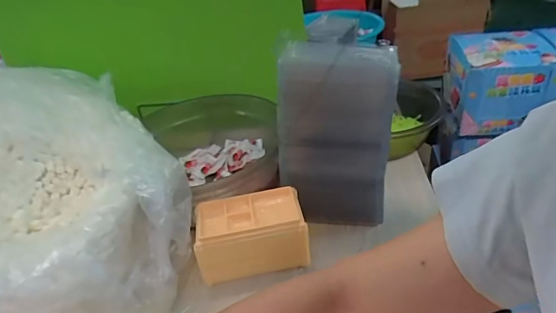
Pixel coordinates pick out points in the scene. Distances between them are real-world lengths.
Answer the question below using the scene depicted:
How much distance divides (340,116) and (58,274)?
1.170 ft

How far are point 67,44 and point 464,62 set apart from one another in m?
0.69

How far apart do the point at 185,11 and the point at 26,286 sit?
1.178 ft

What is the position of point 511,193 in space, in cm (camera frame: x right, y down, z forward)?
(14.1, 2.3, 24.6)

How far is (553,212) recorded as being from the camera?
0.728ft

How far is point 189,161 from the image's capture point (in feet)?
2.52

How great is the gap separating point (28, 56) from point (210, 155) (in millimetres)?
384

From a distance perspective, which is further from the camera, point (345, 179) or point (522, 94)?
point (522, 94)

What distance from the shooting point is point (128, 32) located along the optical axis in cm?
61.6

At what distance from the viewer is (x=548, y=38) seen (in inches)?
29.57

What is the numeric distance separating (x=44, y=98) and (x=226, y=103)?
302mm

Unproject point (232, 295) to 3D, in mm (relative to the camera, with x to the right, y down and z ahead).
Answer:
(-59, 179, 523)

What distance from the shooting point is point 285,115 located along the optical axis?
51.6 centimetres

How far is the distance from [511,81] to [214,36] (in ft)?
1.67

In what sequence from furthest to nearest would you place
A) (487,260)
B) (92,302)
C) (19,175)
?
(19,175) > (92,302) > (487,260)

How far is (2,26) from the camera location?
68.5cm

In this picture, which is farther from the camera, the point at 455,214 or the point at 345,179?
the point at 345,179

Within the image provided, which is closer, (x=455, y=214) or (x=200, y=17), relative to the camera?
(x=455, y=214)

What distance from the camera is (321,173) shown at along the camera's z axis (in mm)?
553

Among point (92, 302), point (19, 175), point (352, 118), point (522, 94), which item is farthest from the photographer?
point (522, 94)

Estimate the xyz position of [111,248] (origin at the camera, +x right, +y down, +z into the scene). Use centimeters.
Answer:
(-19.4, 10.7, 47.1)

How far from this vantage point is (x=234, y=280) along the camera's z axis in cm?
53.6

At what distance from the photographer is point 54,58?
0.75 m
